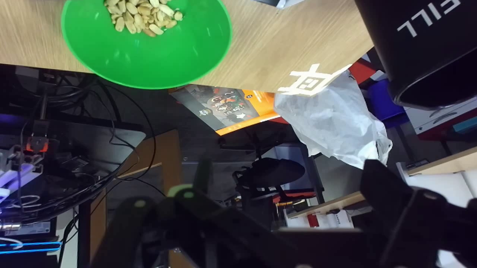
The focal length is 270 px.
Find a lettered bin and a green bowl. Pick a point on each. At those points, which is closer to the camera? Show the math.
Lettered bin: pixel (425, 22), depth ≈ 23.9 cm
Green bowl: pixel (145, 52), depth ≈ 32.4 cm
Comparison: 23.9 < 32.4
Answer: lettered bin
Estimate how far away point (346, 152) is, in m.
0.710
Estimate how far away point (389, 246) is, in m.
0.077
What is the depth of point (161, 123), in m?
2.077
